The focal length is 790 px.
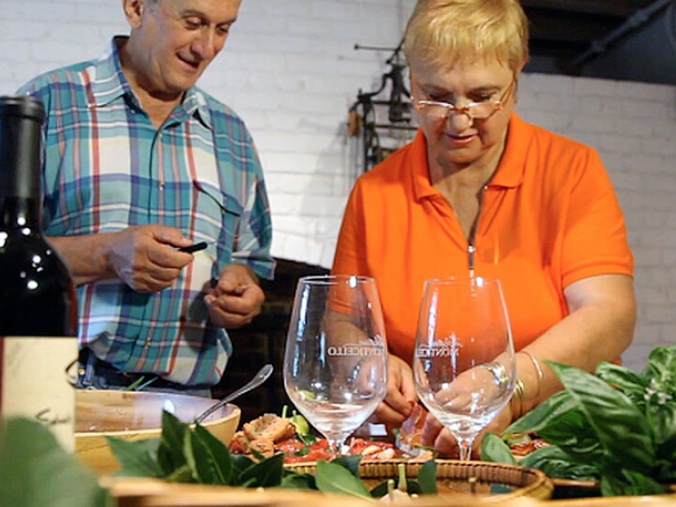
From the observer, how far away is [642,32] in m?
4.43

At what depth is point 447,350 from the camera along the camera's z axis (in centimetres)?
70

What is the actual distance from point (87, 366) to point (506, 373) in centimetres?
109

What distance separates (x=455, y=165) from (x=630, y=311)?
1.35ft

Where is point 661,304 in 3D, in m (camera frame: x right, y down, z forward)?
(1.52, 0.24, 3.75)

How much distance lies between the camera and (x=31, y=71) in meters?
3.05

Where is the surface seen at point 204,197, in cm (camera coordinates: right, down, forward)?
(-30, -12, 174)

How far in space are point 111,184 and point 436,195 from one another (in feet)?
2.24

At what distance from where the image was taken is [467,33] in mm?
1296

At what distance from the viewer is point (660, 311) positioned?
3.74m

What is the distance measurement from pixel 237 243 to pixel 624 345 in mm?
926

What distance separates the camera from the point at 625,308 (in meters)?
1.26

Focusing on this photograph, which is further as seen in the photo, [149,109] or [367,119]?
[367,119]

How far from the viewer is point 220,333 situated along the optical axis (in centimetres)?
171

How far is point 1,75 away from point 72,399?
2.94 meters

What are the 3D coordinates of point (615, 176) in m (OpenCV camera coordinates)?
(1.32, -0.37, 3.80)

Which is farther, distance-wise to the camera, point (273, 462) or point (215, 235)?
point (215, 235)

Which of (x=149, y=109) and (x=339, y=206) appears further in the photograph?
(x=339, y=206)

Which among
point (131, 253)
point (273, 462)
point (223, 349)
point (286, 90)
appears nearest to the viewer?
point (273, 462)

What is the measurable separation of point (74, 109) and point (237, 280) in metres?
0.51

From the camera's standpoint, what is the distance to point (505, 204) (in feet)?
4.69

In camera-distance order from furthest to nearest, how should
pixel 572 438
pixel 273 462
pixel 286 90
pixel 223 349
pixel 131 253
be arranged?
pixel 286 90
pixel 223 349
pixel 131 253
pixel 572 438
pixel 273 462

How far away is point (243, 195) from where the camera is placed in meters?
1.83
